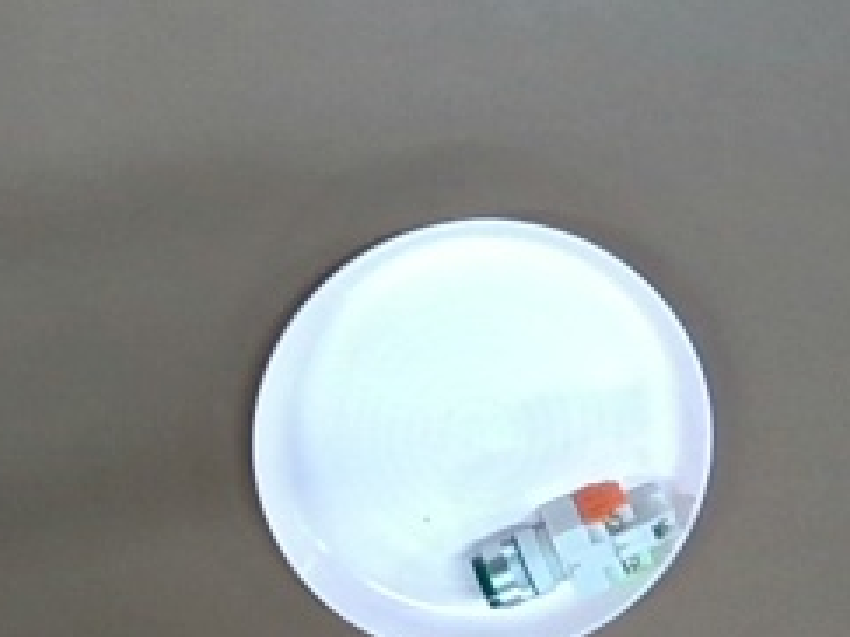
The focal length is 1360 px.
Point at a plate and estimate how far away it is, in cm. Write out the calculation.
Pixel: (487, 369)
Endpoints: (253, 441), (711, 441)
Apparent span = 711 - 253 = 458 px
Physical span ≈ 18.6 cm
Distance from the camera = focal length · physical span / apparent span = 1360 · 18.6 / 458 = 55.2 cm
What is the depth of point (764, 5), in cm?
52.1
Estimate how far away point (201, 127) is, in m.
0.529
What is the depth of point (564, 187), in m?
0.537
